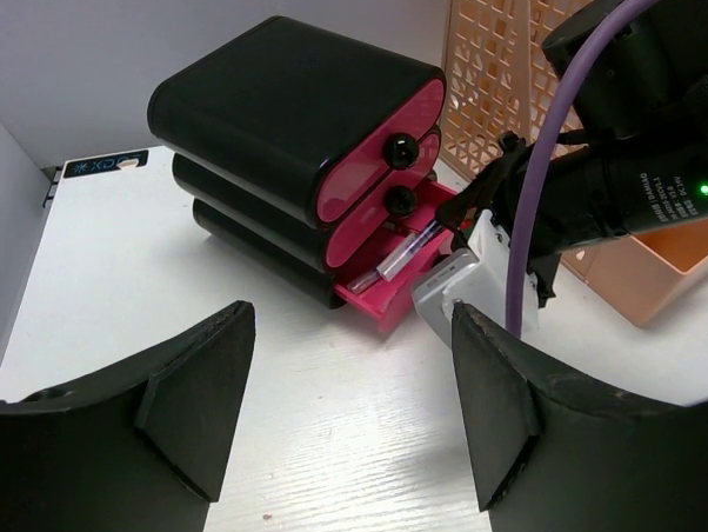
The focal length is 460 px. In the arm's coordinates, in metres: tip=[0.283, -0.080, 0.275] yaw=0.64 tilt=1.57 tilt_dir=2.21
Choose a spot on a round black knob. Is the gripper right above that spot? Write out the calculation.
Round black knob: at (401, 147)
Going straight down, the gripper lands at: (368, 501)
Error right in the picture: about 0.028 m
Error up in the picture: about 0.221 m
Picture right, in the arm's axes = (cos(yaw), sin(yaw)) = (cos(0.64), sin(0.64)) = (0.802, 0.597)
Picture up, in the arm's axes = (-sin(yaw), cos(yaw)) = (-0.597, 0.802)
Move = error right * picture right + error up * picture up = 0.028 * (0.802, 0.597) + 0.221 * (-0.597, 0.802) = (-0.109, 0.194) m
New position = tip + move = (0.283, -0.080) + (-0.109, 0.194) = (0.174, 0.114) m
Distance to move = sqrt((-0.109)^2 + 0.194^2) = 0.223 m
Lined up (within 0.02 m)? 0.223 >= 0.02, so no
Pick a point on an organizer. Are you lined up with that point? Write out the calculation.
Organizer: at (301, 132)
Going straight down, the gripper lands at: (368, 501)
Error right in the picture: about -0.049 m
Error up in the picture: about 0.215 m
Picture right, in the arm's axes = (cos(yaw), sin(yaw)) = (cos(0.64), sin(0.64)) = (0.802, 0.597)
Picture up, in the arm's axes = (-sin(yaw), cos(yaw)) = (-0.597, 0.802)
Move = error right * picture right + error up * picture up = -0.049 * (0.802, 0.597) + 0.215 * (-0.597, 0.802) = (-0.168, 0.143) m
New position = tip + move = (0.283, -0.080) + (-0.168, 0.143) = (0.115, 0.063) m
Distance to move = sqrt((-0.168)^2 + 0.143^2) = 0.221 m
Lined up (within 0.02 m)? 0.221 >= 0.02, so no
